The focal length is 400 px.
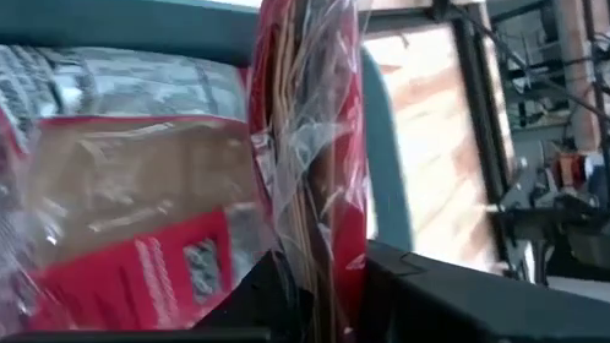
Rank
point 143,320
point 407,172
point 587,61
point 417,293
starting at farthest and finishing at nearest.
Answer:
point 587,61, point 407,172, point 143,320, point 417,293

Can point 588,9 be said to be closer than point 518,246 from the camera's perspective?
No

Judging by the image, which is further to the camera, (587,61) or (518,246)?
(587,61)

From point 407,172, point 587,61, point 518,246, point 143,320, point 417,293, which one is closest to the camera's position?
point 417,293

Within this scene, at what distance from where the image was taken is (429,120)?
1.940 ft

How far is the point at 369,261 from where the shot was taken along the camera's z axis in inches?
3.04

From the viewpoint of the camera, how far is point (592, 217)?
657 mm

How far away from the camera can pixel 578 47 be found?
190.7 centimetres

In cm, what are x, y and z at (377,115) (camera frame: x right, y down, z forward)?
(4.4, -3.4, 24.8)

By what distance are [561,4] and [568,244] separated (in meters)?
1.711

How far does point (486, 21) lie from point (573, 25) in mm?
1486

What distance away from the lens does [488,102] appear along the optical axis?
2.429ft

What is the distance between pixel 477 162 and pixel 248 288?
720mm

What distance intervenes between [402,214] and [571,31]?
6.941ft

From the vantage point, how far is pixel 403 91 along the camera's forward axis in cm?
54.1

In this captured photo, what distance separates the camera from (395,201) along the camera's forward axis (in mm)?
251

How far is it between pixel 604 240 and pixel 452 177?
0.752ft

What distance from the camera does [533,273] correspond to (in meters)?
0.769

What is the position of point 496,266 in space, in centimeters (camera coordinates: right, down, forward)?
(34.2, 17.1, 73.1)

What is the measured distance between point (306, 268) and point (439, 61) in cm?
62.6

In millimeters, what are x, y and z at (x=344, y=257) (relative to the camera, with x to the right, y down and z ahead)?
(7, 16, 76)

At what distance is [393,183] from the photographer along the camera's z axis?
250 mm
